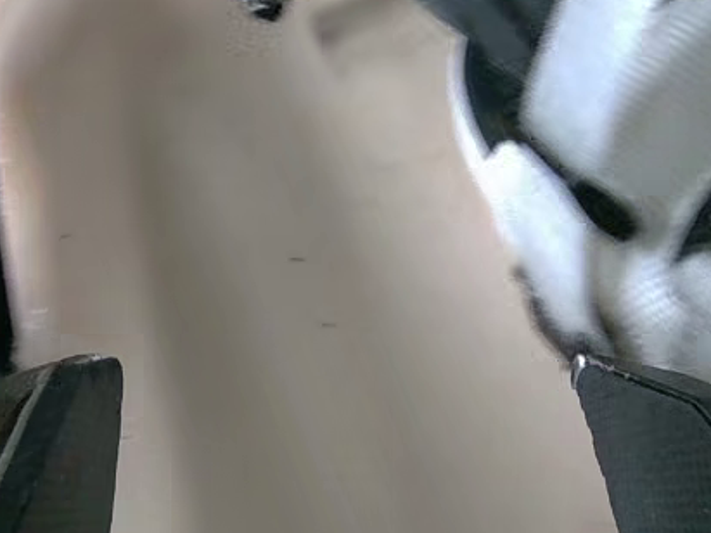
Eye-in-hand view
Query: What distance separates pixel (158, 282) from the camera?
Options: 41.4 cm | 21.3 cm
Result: 21.3 cm
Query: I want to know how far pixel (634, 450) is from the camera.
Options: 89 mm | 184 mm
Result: 89 mm
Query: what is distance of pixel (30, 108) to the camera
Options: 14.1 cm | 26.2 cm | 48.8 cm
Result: 26.2 cm
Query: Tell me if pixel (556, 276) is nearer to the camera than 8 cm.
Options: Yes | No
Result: No
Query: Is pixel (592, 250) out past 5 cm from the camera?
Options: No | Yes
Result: Yes
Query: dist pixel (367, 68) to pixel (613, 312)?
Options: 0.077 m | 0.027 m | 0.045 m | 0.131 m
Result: 0.131 m
